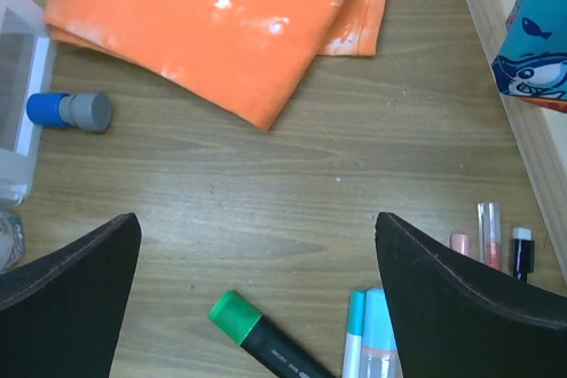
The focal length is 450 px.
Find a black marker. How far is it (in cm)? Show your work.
Pixel: (241, 321)
Edges: (263, 363), (286, 336)
Size in the image = sqrt((286 - 263)^2 + (363 - 336)^2) = 35 px
Real size: about 2.5 cm
Depth = focal length * real size / size in the image = 450 * 2.5 / 35 = 32.1 cm
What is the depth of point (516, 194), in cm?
33.0
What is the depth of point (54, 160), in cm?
38.9
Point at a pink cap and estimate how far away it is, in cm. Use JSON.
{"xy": [459, 238], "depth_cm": 32.3}
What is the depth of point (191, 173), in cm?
36.9
